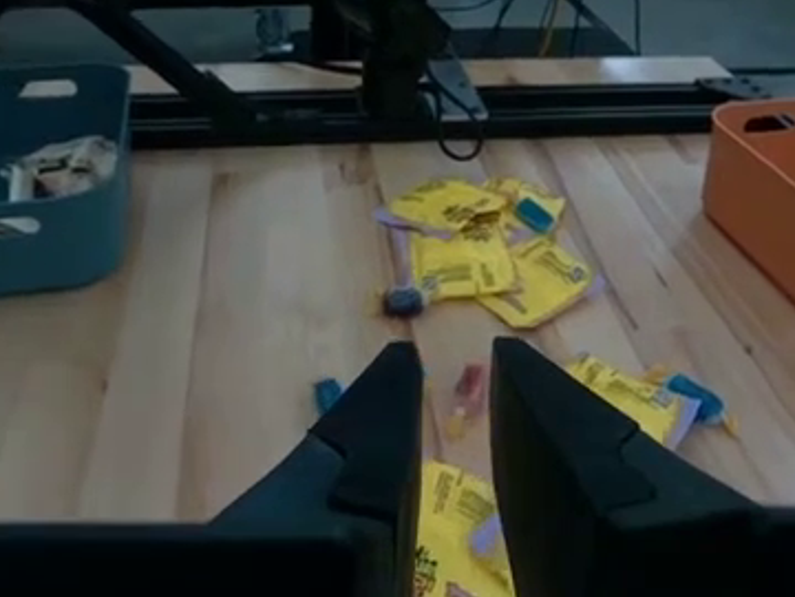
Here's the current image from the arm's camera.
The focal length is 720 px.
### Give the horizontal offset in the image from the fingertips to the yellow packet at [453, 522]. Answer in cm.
2.9 right

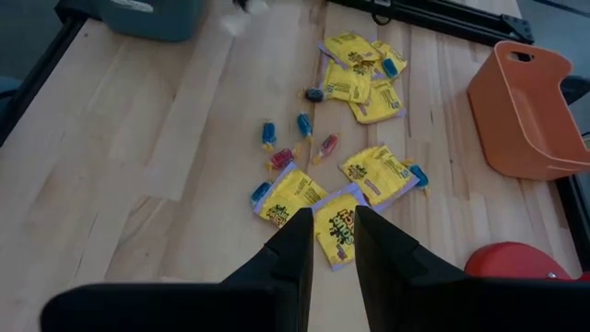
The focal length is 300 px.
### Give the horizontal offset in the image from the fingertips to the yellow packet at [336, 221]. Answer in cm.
3.4 right

